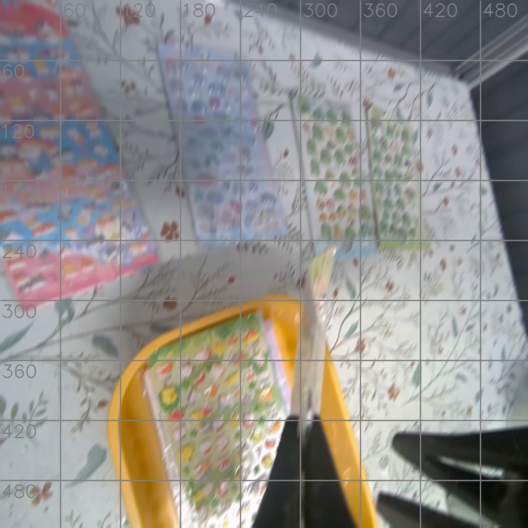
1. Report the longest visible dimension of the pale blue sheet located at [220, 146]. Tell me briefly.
Approximately 0.196 m.
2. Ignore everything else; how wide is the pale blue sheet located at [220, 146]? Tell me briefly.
About 0.093 m, judging by the image.
